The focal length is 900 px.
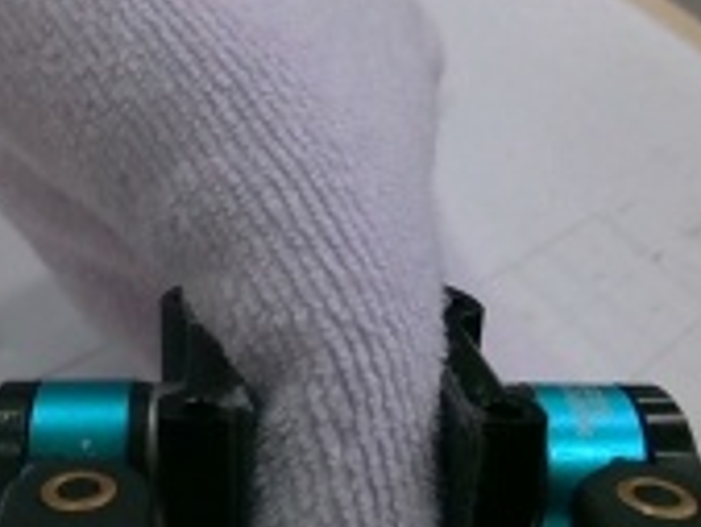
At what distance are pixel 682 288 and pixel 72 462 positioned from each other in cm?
27.6

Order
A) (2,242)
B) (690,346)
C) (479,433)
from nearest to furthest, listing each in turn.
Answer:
(479,433)
(2,242)
(690,346)

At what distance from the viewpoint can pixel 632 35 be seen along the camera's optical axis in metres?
0.47

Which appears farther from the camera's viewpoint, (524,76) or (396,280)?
(524,76)

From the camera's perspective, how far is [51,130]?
0.310ft

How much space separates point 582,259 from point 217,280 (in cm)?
23.1

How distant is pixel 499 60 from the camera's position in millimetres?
389

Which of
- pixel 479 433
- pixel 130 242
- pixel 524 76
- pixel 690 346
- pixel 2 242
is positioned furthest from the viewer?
pixel 524 76

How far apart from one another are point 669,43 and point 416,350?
436 millimetres

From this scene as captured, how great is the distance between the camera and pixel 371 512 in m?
0.08

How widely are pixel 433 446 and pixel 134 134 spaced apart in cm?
4.4

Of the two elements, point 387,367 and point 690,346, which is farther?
point 690,346

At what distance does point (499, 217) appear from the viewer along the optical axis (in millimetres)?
302

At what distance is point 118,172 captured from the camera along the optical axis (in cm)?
9.4

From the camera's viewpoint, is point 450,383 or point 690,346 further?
point 690,346

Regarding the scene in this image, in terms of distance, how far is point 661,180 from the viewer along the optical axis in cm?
36.7

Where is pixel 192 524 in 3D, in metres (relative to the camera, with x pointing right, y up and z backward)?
(-0.014, -0.023, -0.076)

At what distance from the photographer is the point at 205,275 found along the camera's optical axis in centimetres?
9.1

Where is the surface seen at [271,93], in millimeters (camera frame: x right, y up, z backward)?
(-8, 18, -94)

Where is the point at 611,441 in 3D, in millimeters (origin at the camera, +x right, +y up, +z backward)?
(23, -16, -85)

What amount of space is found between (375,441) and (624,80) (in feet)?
1.22

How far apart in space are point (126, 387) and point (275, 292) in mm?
17

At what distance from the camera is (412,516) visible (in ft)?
0.27
